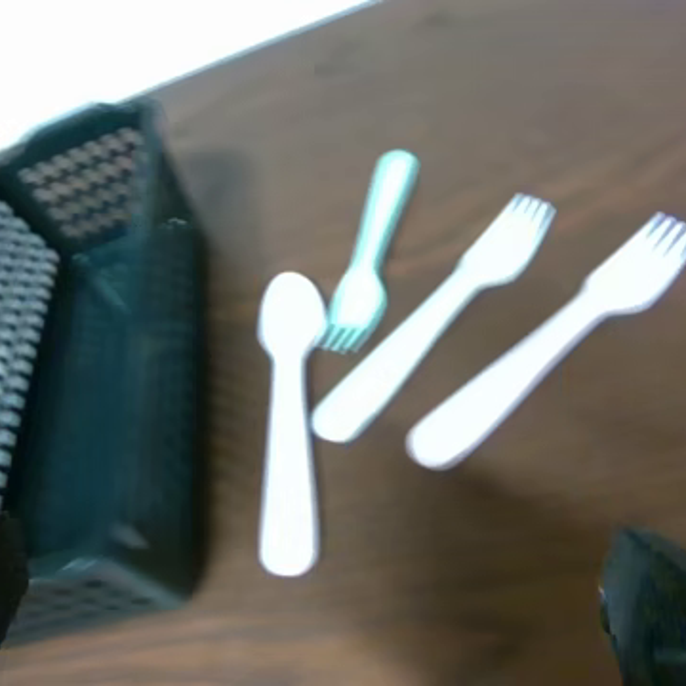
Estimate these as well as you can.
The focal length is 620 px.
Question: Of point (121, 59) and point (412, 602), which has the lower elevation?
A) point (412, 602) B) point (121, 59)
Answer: A)

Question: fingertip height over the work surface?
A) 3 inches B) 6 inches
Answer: B)

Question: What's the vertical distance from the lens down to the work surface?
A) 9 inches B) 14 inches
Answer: A)

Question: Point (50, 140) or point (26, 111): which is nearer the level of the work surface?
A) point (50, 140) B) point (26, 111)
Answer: B)

